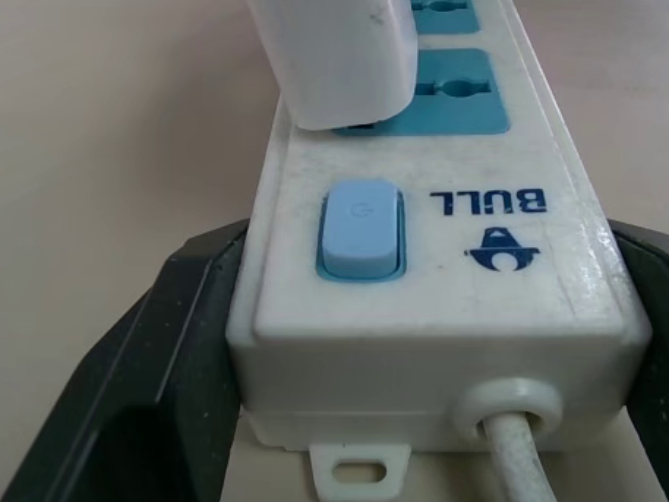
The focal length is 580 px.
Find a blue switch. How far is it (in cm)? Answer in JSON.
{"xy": [362, 215], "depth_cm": 8.7}
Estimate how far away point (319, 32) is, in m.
0.089
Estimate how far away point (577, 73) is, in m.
0.184
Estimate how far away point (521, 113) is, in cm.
11.2
